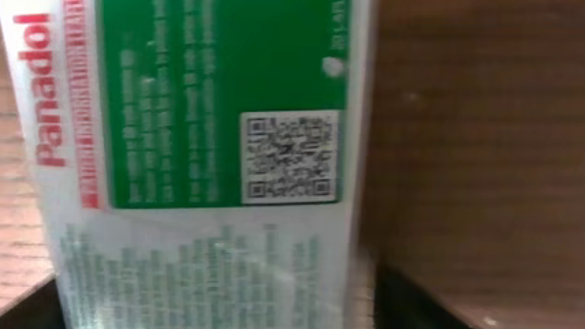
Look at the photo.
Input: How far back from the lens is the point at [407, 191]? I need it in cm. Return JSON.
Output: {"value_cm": 9.6}
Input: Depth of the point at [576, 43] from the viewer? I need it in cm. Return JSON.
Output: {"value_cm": 8.7}
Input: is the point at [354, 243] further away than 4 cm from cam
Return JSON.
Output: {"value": true}
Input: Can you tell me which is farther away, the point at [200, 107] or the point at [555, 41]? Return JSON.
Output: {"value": "point at [555, 41]"}
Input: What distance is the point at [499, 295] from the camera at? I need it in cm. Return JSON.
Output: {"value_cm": 10.6}
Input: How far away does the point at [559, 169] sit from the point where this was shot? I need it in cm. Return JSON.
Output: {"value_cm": 9.6}
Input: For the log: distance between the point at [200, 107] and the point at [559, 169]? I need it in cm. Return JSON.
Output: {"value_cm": 7.5}
